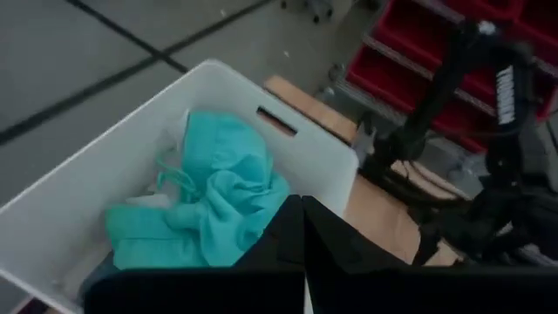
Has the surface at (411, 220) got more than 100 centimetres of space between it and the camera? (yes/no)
no
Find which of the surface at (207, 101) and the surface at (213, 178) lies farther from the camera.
the surface at (207, 101)
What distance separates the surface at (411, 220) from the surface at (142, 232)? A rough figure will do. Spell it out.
sixty-three centimetres
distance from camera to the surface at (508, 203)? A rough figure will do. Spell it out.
forty-three centimetres
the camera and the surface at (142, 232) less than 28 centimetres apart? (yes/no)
no
